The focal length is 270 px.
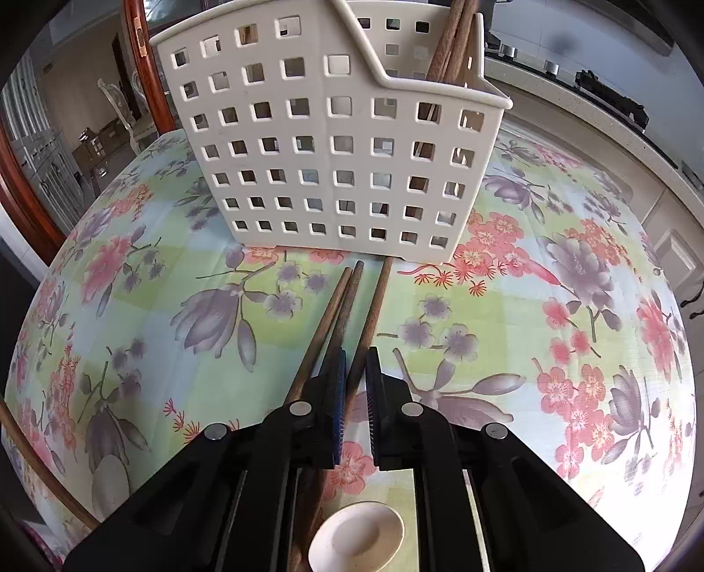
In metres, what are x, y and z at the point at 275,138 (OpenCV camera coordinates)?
(-0.035, -0.069, 0.106)

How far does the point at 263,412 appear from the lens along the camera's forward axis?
118 millimetres

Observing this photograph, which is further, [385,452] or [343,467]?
[343,467]

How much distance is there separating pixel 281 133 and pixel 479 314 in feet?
0.455

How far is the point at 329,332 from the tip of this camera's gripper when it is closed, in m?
0.023

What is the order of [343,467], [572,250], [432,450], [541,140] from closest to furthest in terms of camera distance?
[432,450]
[343,467]
[572,250]
[541,140]

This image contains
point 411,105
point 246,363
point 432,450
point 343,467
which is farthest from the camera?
point 246,363

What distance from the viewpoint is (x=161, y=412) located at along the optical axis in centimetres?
11.4

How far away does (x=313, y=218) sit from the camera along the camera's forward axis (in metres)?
0.142

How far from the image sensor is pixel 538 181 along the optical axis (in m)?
0.226

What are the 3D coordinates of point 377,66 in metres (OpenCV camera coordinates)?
(0.008, -0.076, 0.069)

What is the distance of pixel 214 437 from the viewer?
0.204ft

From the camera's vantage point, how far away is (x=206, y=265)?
0.555 feet

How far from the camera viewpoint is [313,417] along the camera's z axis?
74mm

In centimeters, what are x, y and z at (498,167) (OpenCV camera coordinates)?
(15.2, -13.0, 23.5)

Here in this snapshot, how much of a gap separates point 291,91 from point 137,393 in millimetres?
181

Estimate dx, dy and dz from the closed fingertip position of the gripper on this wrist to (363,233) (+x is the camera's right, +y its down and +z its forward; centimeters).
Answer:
(0.4, -6.8, 1.7)

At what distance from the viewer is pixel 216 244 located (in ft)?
0.590

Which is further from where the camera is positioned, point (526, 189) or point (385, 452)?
point (526, 189)

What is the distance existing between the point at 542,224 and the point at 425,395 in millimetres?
180

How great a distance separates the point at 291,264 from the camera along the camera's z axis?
16.6 cm

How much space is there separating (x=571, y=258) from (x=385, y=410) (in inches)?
7.80

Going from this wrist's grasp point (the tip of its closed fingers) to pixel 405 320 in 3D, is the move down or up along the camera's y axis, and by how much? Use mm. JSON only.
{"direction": "up", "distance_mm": 21}

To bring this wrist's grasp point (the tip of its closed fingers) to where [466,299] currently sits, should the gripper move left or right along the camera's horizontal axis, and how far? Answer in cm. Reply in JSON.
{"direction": "right", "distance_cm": 6.5}

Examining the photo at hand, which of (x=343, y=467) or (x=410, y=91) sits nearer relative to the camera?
(x=410, y=91)

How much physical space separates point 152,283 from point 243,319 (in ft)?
0.302

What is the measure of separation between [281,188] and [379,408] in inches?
4.34
